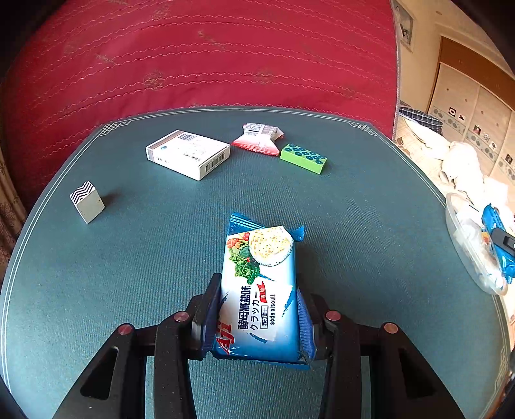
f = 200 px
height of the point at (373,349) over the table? 6.3 cm
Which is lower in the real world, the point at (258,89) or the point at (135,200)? The point at (135,200)
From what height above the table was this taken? 13.9 cm
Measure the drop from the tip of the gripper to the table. 1.7 cm
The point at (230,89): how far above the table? 2.4 cm
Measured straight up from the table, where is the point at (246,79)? 5.6 cm
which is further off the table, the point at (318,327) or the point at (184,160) The point at (318,327)
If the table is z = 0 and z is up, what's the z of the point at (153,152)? 1.8 cm
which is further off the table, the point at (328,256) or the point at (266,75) The point at (266,75)
